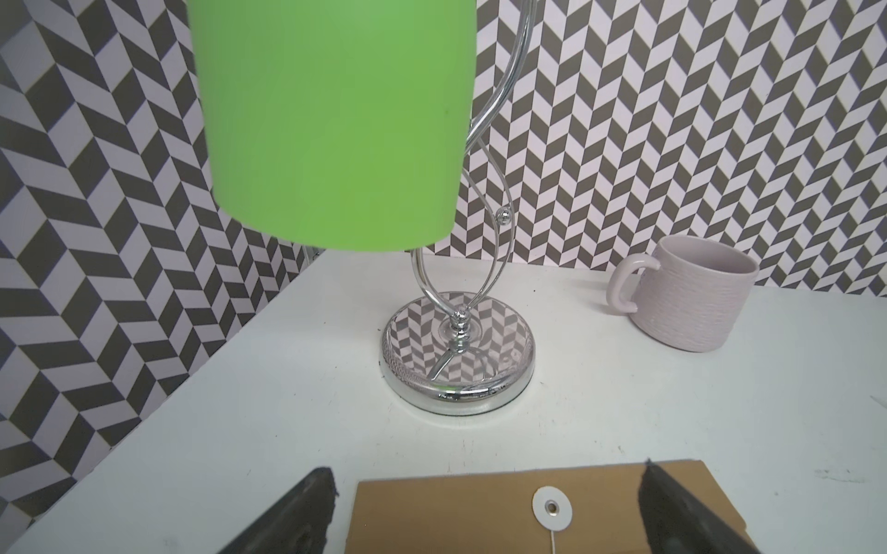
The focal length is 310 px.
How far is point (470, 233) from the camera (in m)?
0.483
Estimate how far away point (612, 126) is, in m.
0.397
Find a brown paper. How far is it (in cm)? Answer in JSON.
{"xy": [463, 514], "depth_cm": 19.7}
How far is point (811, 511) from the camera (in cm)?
21.1
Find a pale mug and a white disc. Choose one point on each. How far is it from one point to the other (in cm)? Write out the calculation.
Pale mug: pixel (697, 278), depth: about 30.0 cm
White disc: pixel (552, 508), depth: about 20.4 cm
Offset in the image plane: about 22.3 cm
Depth offset = 30.0 - 20.4 = 9.6 cm
Distance = sqrt(offset in the image plane^2 + depth offset^2) = sqrt(22.3^2 + 9.6^2) = 24.3 cm
